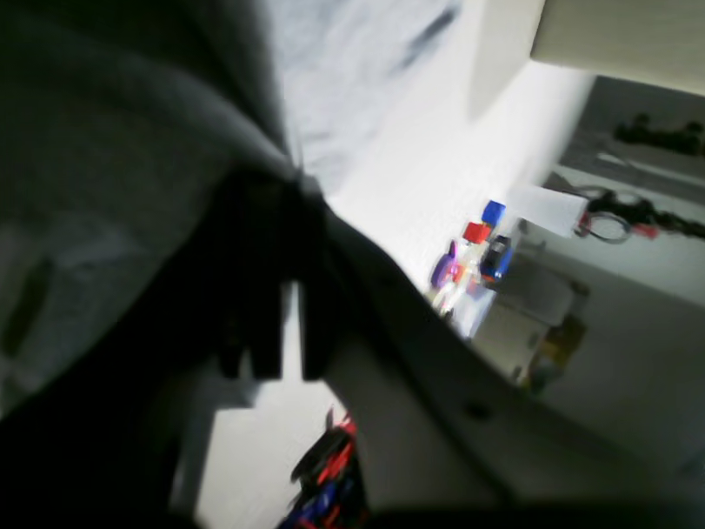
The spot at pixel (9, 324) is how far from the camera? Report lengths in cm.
15.5

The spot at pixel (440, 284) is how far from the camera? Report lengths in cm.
75.7

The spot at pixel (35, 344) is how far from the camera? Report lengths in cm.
16.5

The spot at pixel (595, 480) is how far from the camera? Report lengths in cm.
5.4

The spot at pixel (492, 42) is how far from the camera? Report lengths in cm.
52.9

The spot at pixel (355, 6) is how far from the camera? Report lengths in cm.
27.7

